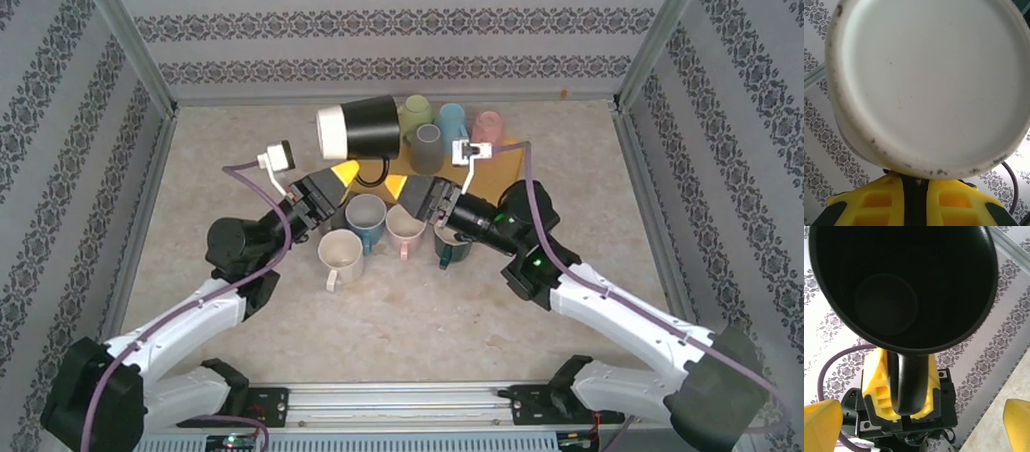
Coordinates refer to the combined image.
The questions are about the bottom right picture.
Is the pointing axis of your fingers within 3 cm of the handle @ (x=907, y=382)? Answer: Yes.
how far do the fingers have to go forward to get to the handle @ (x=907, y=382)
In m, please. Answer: That'd be 0.008 m.
